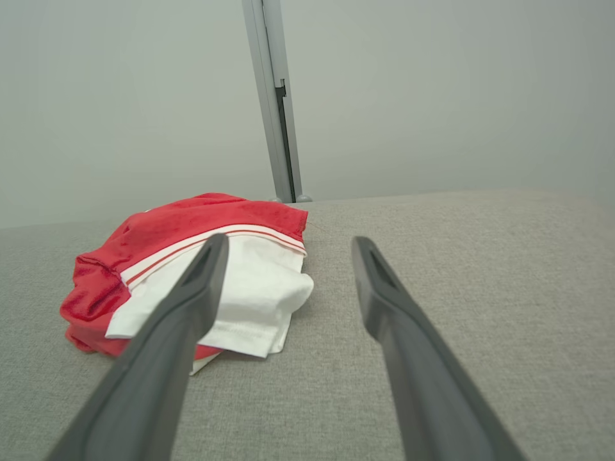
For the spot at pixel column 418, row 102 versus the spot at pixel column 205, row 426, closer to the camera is the spot at pixel column 205, row 426.
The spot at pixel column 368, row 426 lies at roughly 0.176m from the camera.
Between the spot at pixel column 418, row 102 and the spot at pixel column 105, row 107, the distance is 0.674m.
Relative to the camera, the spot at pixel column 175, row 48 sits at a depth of 0.601m.
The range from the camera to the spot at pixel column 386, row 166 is 0.691m.
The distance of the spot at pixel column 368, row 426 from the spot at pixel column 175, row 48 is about 0.701m.
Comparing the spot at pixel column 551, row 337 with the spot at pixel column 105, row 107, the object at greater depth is the spot at pixel column 105, row 107.
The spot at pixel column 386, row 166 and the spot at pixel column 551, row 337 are 0.523m apart.
